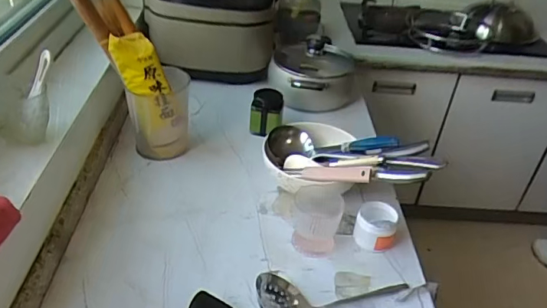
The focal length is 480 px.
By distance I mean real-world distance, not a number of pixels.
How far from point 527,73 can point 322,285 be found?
4.212ft

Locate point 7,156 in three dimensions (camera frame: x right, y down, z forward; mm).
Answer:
(-444, 4, 800)

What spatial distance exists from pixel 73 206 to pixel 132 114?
240 millimetres

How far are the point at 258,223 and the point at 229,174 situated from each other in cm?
15.2

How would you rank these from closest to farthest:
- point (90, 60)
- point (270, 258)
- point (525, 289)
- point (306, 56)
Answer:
point (270, 258) < point (90, 60) < point (306, 56) < point (525, 289)

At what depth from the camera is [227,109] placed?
127.5cm

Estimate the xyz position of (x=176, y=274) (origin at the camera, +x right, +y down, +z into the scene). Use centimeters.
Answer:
(-15.4, 19.2, 76.3)

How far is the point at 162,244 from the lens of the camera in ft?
2.67

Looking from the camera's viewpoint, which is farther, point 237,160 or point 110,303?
point 237,160

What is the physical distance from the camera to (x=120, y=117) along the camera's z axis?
1.10 m

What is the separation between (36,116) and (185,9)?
827mm

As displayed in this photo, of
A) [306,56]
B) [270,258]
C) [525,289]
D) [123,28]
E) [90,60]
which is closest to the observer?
[270,258]

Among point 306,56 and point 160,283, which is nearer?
point 160,283

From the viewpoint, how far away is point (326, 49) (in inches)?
52.96

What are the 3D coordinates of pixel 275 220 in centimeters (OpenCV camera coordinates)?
(0.3, 12.1, 87.5)

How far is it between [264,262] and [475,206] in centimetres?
135.1

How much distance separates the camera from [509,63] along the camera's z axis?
1640 mm

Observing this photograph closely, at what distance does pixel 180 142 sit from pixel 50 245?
1.179 ft

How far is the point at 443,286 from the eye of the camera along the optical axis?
68.28 inches

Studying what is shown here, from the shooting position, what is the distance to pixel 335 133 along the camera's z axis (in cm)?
104.5

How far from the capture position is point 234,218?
883 millimetres

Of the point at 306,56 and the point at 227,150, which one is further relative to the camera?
the point at 306,56

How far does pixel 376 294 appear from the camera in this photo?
2.462ft
